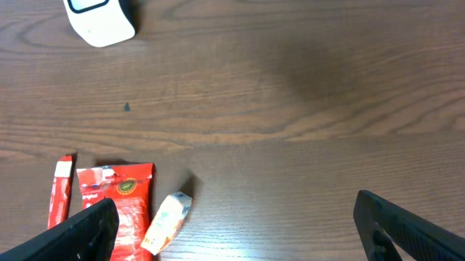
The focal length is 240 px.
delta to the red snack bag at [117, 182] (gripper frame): 17 cm left / 15 cm down / 21 cm forward
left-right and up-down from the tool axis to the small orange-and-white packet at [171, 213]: 8 cm left / 15 cm down
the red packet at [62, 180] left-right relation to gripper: left
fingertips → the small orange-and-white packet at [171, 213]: 23 cm
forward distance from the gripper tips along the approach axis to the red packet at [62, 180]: 24 cm
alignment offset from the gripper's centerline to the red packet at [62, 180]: 28 cm left / 16 cm down
